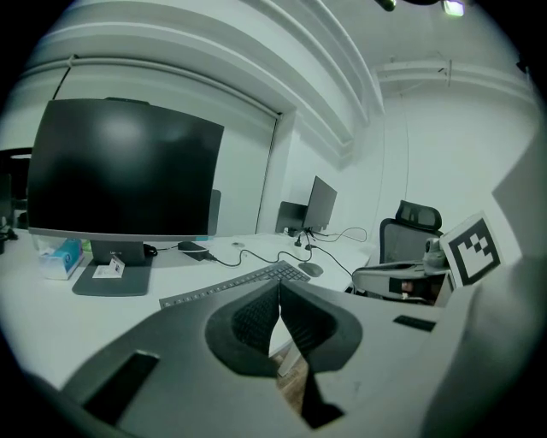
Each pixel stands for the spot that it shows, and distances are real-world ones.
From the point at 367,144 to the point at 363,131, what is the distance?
20.6 centimetres

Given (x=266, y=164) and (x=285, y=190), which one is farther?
(x=266, y=164)

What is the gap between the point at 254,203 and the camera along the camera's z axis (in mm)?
1056

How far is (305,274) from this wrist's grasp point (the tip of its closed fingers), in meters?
0.376

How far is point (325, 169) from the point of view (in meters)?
1.324

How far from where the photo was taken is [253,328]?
0.069 metres

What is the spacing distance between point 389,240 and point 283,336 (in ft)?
2.850

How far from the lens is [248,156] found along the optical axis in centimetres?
92.7

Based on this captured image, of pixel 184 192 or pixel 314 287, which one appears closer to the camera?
pixel 314 287

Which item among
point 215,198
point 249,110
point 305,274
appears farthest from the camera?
point 249,110

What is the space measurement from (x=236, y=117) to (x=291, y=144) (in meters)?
0.453

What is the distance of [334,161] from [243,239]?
140.6 cm

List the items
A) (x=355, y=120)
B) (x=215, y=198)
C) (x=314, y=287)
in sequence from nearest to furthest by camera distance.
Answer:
(x=314, y=287) → (x=215, y=198) → (x=355, y=120)

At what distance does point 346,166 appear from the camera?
1.505m

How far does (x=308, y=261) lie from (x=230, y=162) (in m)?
0.819

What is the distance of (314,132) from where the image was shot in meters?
1.095

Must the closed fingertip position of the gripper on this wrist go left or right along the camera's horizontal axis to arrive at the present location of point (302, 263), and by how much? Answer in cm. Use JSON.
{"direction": "right", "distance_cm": 10.7}

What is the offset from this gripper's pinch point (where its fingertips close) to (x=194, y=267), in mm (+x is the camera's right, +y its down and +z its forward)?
(-272, 107, 253)

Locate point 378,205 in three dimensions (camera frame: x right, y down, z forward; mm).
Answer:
(1180, -140, 1267)

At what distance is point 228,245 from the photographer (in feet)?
1.951

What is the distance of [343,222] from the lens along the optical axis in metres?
1.542

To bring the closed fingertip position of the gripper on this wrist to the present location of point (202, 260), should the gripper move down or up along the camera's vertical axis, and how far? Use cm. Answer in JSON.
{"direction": "down", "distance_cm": 10.0}

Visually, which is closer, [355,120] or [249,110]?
[249,110]

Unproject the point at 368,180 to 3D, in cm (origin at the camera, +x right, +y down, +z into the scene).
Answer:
(111.7, -44.5, 133.5)

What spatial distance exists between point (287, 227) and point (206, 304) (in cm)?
92.7

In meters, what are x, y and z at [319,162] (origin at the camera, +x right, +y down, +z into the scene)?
(0.442, -0.572, 1.230)

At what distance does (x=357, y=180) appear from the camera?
4.667 ft
